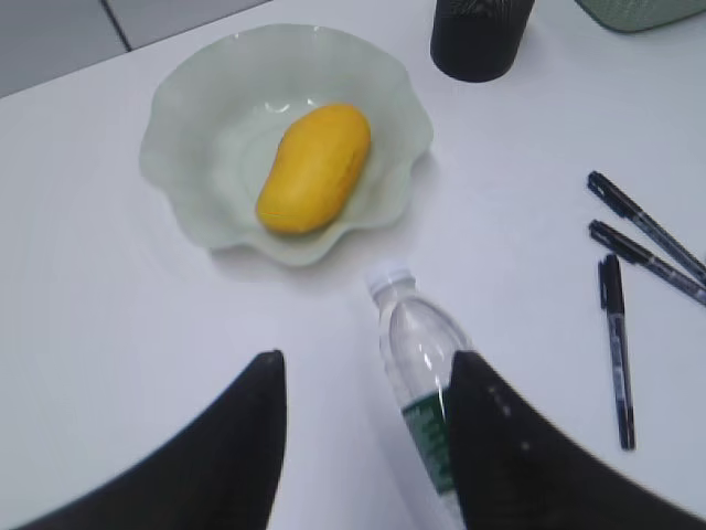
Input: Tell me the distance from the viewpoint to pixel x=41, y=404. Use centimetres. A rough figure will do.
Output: 37
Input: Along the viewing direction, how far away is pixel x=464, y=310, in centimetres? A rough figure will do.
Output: 39
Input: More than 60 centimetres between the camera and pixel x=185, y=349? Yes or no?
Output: no
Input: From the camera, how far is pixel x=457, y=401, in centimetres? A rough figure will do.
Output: 11
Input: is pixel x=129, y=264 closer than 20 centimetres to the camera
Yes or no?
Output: no
